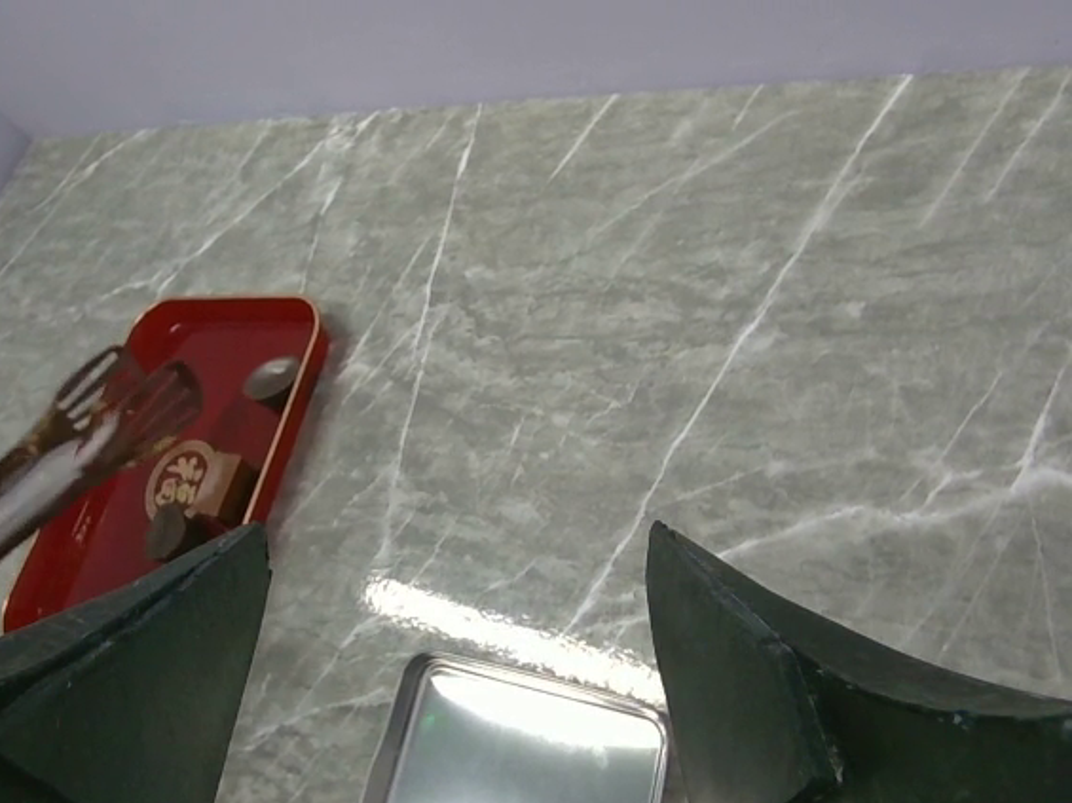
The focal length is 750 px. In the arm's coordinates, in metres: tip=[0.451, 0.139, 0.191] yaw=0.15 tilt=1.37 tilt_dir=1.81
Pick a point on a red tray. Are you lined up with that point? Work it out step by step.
Red tray: pixel (88, 551)
Spot straight below the gripper: (658, 688)
Error right in the picture ≈ -0.342 m
Error up in the picture ≈ 0.103 m
Picture right, in the arm's axes = (cos(yaw), sin(yaw)) = (cos(0.15), sin(0.15)) = (0.989, 0.149)
Picture up, in the arm's axes = (-sin(yaw), cos(yaw)) = (-0.149, 0.989)
Move = error right * picture right + error up * picture up = -0.342 * (0.989, 0.149) + 0.103 * (-0.149, 0.989) = (-0.354, 0.051) m
New position = tip + move = (0.451, 0.139) + (-0.354, 0.051) = (0.097, 0.190) m
Distance to move = sqrt((-0.354)^2 + 0.051^2) = 0.358 m
Lined up (within 0.02 m)? 0.358 >= 0.02, so no
